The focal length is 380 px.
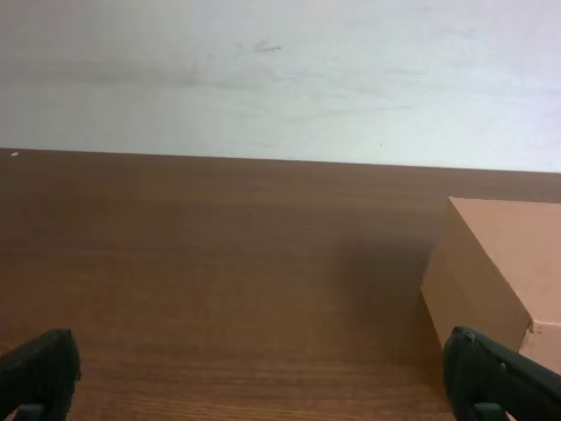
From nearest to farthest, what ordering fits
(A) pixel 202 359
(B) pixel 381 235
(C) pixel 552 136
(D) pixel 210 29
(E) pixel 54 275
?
(A) pixel 202 359 → (E) pixel 54 275 → (B) pixel 381 235 → (D) pixel 210 29 → (C) pixel 552 136

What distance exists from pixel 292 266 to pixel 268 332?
0.092 m

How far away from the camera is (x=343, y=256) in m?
0.405

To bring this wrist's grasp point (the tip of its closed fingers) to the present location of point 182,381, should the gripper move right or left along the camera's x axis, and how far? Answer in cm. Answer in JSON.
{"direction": "left", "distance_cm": 6.6}

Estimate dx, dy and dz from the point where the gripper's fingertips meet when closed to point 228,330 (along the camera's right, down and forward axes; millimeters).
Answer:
(-38, 65, 218)

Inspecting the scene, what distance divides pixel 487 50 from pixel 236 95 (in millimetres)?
357

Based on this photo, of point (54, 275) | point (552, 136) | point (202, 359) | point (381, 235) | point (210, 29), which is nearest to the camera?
point (202, 359)

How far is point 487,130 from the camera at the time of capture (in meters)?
0.586

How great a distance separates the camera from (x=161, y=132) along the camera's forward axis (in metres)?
0.608

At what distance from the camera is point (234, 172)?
57.4 cm

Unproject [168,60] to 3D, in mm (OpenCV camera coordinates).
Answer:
(-164, -221, 550)

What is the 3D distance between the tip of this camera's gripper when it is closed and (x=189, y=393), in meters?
0.201

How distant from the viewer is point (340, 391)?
270mm

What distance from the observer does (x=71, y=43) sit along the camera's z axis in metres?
0.543

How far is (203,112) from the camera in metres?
0.588

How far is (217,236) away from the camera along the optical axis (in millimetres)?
428

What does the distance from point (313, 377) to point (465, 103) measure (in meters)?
0.471

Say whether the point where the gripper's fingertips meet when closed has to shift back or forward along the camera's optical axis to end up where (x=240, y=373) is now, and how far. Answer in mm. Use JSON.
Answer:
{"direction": "forward", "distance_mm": 183}

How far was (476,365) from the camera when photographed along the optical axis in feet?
0.273

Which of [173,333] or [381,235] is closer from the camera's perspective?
[173,333]

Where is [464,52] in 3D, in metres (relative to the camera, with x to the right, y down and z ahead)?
(0.253, -0.218, 0.531)

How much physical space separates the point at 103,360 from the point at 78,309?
67mm

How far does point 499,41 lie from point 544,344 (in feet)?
1.555

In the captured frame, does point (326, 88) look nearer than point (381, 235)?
No

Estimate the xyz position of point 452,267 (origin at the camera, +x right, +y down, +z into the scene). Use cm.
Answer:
(13.0, 4.3, 29.1)

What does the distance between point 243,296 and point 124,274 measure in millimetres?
122

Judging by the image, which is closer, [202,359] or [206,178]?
[202,359]
